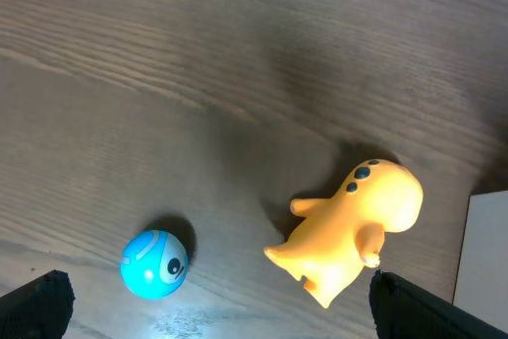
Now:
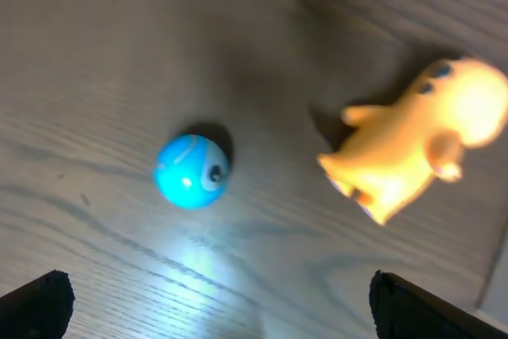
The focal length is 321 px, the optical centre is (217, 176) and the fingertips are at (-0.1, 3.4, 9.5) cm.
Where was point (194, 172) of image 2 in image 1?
[155, 266]
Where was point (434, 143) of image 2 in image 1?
[360, 234]
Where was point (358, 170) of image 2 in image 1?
[298, 259]
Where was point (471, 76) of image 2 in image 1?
[386, 176]
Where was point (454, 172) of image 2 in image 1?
[375, 261]
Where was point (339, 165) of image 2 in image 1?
[282, 255]
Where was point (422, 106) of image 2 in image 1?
[349, 202]
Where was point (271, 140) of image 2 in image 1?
[228, 230]
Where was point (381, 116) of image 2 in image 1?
[321, 208]
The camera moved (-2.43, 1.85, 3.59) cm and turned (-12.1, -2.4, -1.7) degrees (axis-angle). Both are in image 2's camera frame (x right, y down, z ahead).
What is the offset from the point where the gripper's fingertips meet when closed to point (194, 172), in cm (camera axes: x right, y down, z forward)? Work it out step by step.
In image 1: (155, 266)
Lens distortion: small
With the camera's turn undone = (155, 266) rotated by (12.1, 2.4, 1.7) degrees = (169, 194)
Shift in x = 169 - 194 = -25 px
Pixels from centre = 169 - 217 = -48 px
Depth = (focal length * move right - pixels from centre * move ahead) / shift = (321 * (-2.43) - (-48) * 3.59) / (-25) = (-780.03 - (-172.32)) / (-25) = -607.71 / (-25) = 24.3 cm
Right of the camera = (x - centre x) * depth / focal length = (194 - 217) * 24.3 / 321 = -1.7 cm
Down from the camera = (y - centre y) * depth / focal length = (172 - 176) * 24.3 / 321 = -0.3 cm
From the fingertips = (right, down, depth) - fingertips = (-1.7, -0.3, 24.3) - (-0.1, 3.4, 9.5) = (-1.6, -3.7, 14.8) cm
Between the fingers? no
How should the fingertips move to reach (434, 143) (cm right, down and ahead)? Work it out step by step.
In image 1: (360, 234)
Lens distortion: small
With the camera's turn undone = (360, 234) rotated by (12.1, 2.4, 1.7) degrees = (373, 170)
Shift in x = 373 - 434 = -61 px
Pixels from centre = 373 - 217 = 156 px
Depth = (focal length * move right - pixels from centre * move ahead) / shift = (321 * (-2.43) - 156 * 3.59) / (-61) = (-780.03 - 560.04) / (-61) = -1340.07 / (-61) = 22.0 cm
Right of the camera ≈ 15.1 cm
Down from the camera ≈ -2.2 cm
From the fingertips = (right, down, depth) - fingertips = (15.1, -2.2, 22.0) - (-0.1, 3.4, 9.5) = (15.2, -5.6, 12.5) cm
Between the fingers? no
